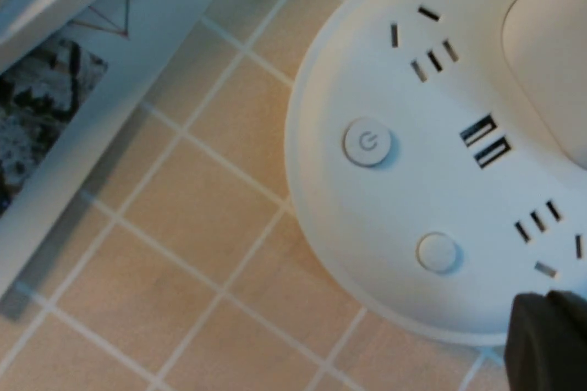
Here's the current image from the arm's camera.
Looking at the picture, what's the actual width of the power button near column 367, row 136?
1.5 cm
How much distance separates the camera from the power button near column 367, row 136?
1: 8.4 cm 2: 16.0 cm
2
